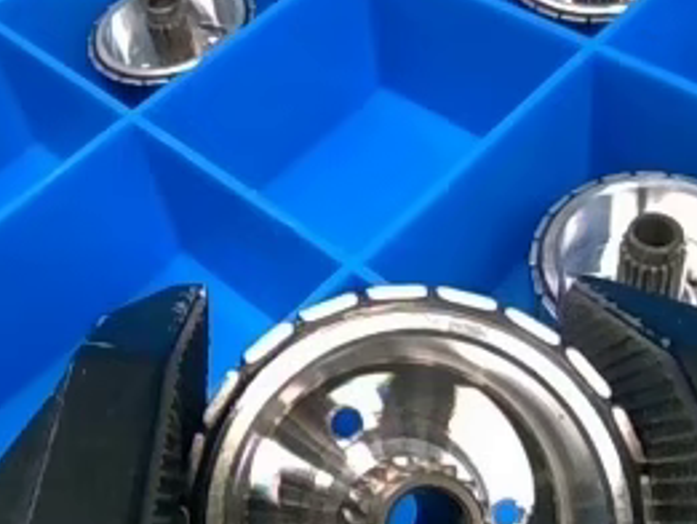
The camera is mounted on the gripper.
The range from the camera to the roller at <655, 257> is 6 in.
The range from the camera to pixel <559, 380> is 3 in.
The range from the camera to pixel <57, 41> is 8 in.
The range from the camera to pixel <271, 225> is 6 in.
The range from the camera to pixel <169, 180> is 7 in.
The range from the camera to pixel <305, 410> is 3 in.
